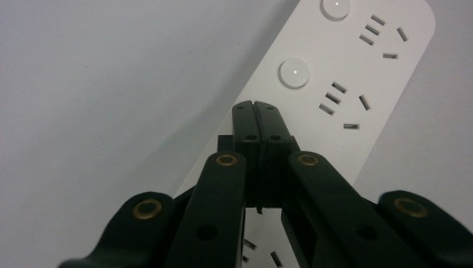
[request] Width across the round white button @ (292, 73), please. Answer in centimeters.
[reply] 1.6 cm
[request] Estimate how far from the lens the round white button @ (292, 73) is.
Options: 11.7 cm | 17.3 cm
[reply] 11.7 cm
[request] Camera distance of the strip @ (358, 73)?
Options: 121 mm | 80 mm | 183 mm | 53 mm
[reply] 121 mm
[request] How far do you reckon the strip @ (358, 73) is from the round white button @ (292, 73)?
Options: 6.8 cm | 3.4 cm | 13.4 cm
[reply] 3.4 cm
